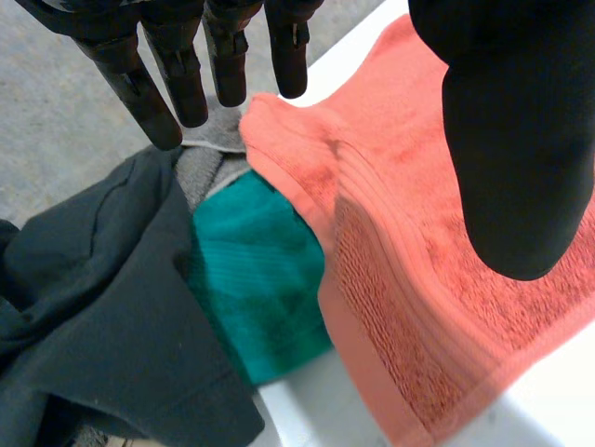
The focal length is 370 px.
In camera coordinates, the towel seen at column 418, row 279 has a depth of 198 millimetres.
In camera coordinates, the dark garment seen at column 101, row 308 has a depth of 177 millimetres.
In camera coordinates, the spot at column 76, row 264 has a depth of 241 millimetres.
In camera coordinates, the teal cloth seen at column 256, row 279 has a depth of 272 millimetres.
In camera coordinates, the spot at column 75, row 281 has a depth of 230 millimetres.
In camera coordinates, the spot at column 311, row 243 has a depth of 276 millimetres.
